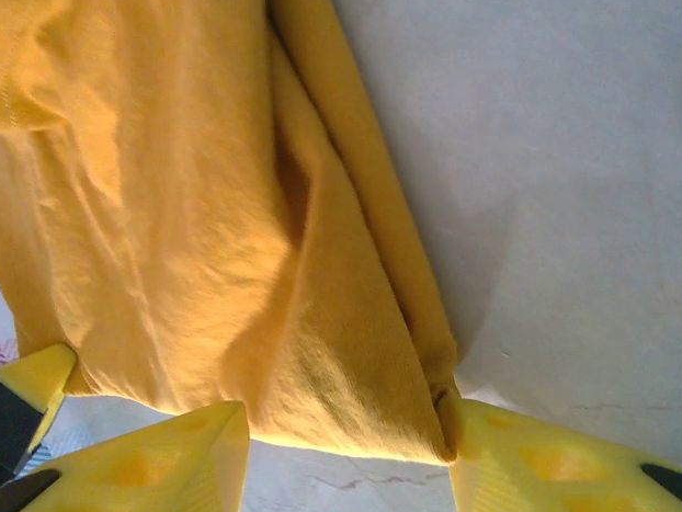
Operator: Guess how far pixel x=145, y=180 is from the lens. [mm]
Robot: Roughly 144mm.
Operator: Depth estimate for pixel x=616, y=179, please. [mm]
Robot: Estimated at 68mm.
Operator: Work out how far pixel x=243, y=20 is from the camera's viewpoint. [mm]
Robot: 89mm from the camera.
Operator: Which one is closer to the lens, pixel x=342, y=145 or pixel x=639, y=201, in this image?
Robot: Pixel x=639, y=201 is nearer.
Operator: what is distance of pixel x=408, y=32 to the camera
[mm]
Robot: Roughly 82mm.
